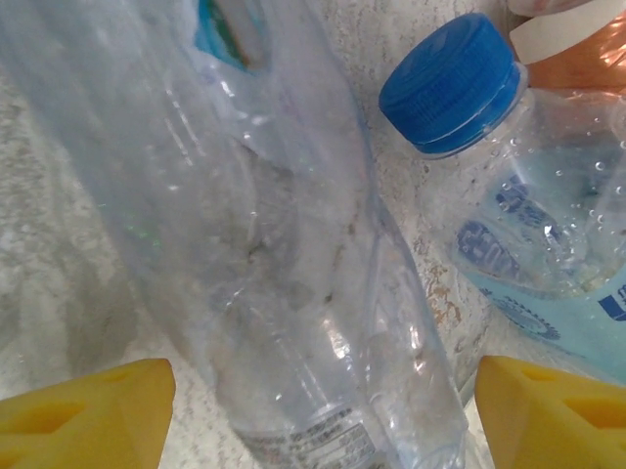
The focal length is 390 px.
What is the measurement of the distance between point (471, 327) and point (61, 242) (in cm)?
14.5

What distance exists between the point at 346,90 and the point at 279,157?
33 mm

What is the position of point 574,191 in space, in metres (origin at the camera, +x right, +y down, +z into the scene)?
(0.064, -0.011, 0.094)

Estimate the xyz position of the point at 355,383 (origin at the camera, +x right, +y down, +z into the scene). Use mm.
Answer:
(12, 47, 122)

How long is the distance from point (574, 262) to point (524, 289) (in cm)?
1.8

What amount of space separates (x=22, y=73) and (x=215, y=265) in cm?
6.2

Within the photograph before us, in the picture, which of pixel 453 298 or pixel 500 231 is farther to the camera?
pixel 453 298

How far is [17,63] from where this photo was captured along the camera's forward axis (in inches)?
3.37

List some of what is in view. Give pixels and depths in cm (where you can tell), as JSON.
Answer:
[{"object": "blue-capped bottle", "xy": [460, 82], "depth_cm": 8.8}, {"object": "clear bottle", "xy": [294, 254]}]

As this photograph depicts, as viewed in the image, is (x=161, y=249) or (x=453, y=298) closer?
(x=161, y=249)

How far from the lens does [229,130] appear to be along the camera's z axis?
10.3 cm

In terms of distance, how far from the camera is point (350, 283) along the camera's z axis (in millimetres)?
121

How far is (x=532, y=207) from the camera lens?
98 mm

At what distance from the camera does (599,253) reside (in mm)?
95

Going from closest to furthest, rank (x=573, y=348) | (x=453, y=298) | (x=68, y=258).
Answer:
1. (x=68, y=258)
2. (x=573, y=348)
3. (x=453, y=298)

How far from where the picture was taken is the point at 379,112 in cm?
12.6

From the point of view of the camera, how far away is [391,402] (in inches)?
5.32

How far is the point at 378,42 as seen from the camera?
0.122 m
